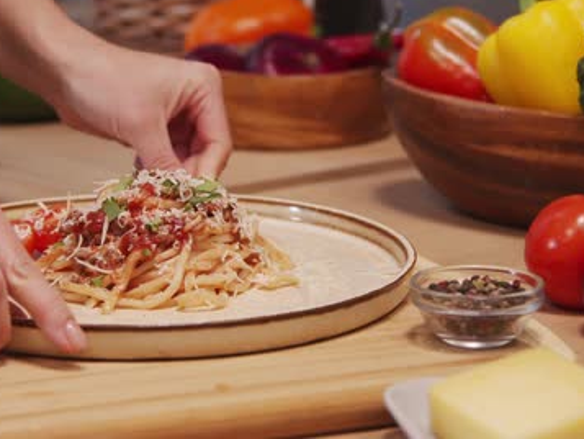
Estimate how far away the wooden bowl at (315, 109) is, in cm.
178.1
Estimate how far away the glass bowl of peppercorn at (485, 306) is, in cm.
113.0
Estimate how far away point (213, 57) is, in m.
1.843
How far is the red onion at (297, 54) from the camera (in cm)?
180.7
